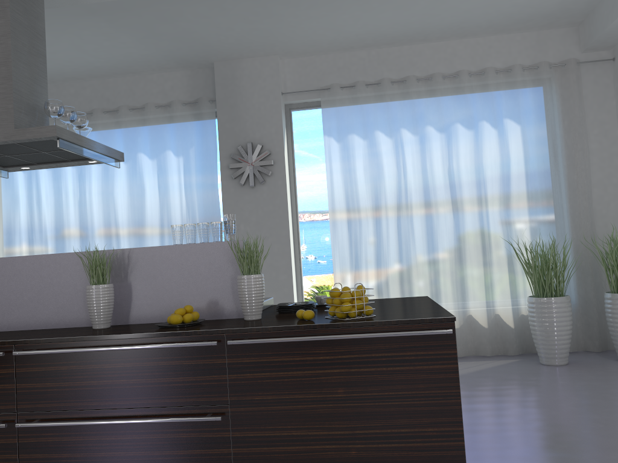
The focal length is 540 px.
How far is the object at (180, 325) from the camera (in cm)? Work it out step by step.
Opposite edges: (155, 325), (204, 320)
Physical size: about 26.7 cm
Size in pixels = sqrt((204 - 155)^2 + (325 - 320)^2) = 49 px
Distance from the camera = focal length * physical size / size in pixels = 540 * 26.7 / 49 = 294.2 cm
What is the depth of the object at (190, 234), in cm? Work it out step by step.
Opposite edges: (190, 223), (191, 243)
Physical size: about 11.8 cm
Size in pixels = sqrt((191 - 190)^2 + (243 - 223)^2) = 20 px
Distance from the camera = focal length * physical size / size in pixels = 540 * 11.8 / 20 = 318.6 cm
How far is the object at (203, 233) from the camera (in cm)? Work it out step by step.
Opposite edges: (203, 222), (203, 242)
Physical size: about 11.8 cm
Size in pixels = 242 - 222 = 20 px
Distance from the camera = focal length * physical size / size in pixels = 540 * 11.8 / 20 = 318.6 cm
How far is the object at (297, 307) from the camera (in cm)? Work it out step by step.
Opposite edges: (276, 308), (316, 306)
Physical size: about 24.4 cm
Size in pixels = sqrt((316 - 276)^2 + (308 - 306)^2) = 40 px
Distance from the camera = focal length * physical size / size in pixels = 540 * 24.4 / 40 = 329.4 cm
